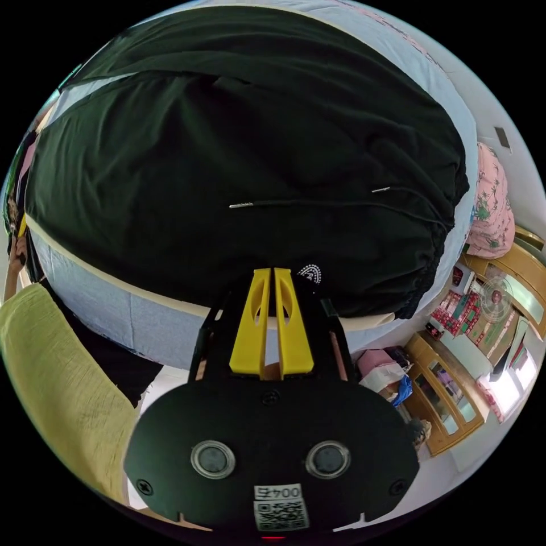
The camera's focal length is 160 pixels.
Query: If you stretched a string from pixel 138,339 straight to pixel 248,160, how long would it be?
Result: around 29 cm
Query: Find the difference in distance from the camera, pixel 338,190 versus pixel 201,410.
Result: around 9 cm
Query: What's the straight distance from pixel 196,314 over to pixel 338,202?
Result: around 18 cm
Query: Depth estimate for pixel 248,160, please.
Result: around 11 cm
